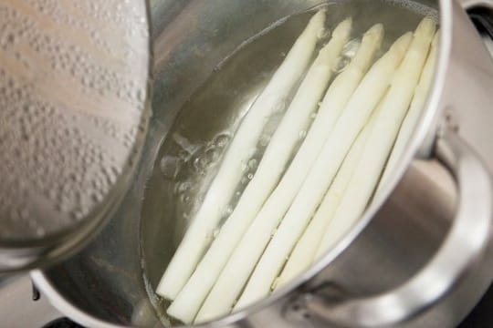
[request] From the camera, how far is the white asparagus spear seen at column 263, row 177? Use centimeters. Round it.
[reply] 57 cm from the camera.
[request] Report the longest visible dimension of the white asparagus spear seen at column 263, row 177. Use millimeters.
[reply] Roughly 190 mm.
